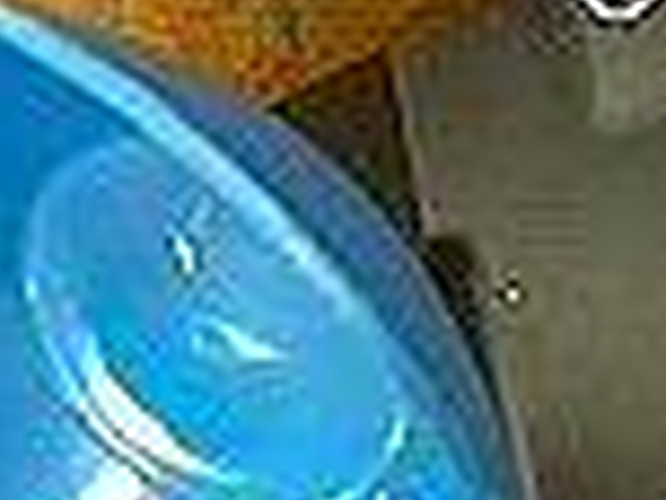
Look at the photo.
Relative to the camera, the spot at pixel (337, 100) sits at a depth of 65.6cm.
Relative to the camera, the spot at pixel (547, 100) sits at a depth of 51.3cm.
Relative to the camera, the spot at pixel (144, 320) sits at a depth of 18.3cm.
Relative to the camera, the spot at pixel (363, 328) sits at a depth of 9.2cm.
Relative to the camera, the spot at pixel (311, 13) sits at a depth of 96.3cm.
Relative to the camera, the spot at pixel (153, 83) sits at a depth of 9.7cm.
